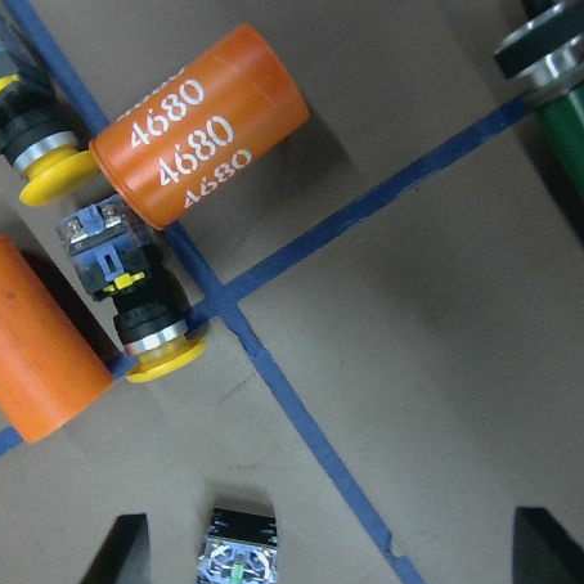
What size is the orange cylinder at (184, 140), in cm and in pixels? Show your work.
True size: about 8.0 cm
Opposite edges: (118, 191), (282, 66)
Size in pixels = sqrt((282 - 118)^2 + (191 - 66)^2) = 206 px
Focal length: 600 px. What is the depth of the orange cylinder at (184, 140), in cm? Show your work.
Distance = focal length * true size / size in pixels = 600 * 8.0 / 206 = 23.3 cm
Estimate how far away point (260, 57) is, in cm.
22.8
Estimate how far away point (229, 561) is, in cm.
27.5
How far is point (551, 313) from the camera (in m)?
0.283
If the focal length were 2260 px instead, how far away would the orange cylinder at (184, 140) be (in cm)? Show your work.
Distance = focal length * true size / size in pixels = 2260 * 8.0 / 206 = 87.8 cm
